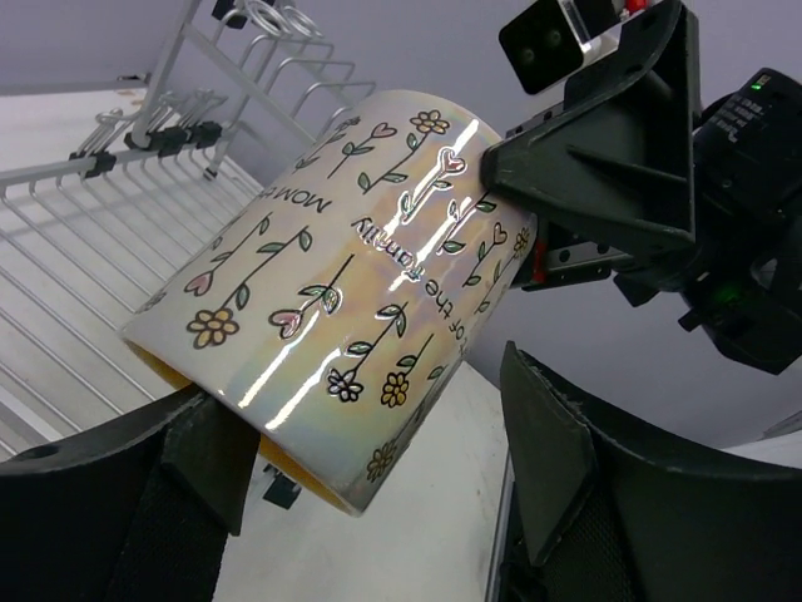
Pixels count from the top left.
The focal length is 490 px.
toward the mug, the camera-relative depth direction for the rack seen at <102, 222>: closer
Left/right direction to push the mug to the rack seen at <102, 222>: left.
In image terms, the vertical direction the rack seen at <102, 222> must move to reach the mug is down.
